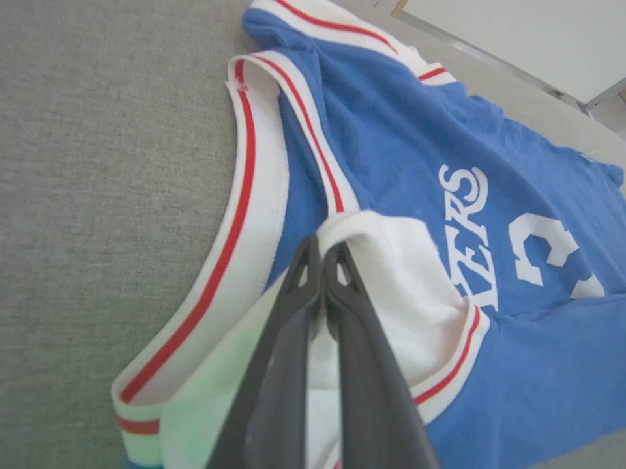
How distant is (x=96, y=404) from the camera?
0.330ft

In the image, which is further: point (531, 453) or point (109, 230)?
point (531, 453)

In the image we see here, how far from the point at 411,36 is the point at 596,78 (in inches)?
59.21

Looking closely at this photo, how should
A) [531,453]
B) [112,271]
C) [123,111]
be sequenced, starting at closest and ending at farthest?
[112,271]
[123,111]
[531,453]

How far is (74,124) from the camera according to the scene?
0.12 meters

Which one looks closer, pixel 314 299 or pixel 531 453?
pixel 314 299

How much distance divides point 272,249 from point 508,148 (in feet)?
0.77

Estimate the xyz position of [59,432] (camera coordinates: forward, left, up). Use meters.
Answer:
(0.095, 0.078, -0.061)

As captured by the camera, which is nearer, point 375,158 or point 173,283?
point 173,283

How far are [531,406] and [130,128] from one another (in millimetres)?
237

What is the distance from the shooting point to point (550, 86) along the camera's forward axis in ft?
4.21

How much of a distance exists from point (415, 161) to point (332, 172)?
0.224 feet

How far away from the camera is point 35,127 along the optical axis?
11.8cm

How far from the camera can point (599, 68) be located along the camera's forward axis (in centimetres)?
119.2

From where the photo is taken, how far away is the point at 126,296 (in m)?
0.11

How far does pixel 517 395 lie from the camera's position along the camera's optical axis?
0.16 meters

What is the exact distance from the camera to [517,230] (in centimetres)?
22.2

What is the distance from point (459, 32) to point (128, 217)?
1.25 meters

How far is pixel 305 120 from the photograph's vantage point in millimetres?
158

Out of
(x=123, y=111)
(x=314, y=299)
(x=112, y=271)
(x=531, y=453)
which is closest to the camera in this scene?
(x=314, y=299)

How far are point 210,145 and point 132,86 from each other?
0.145 feet

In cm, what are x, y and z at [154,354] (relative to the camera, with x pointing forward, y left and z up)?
(11.0, 5.5, -4.2)

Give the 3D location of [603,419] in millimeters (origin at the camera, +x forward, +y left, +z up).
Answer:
(188, -176, -113)
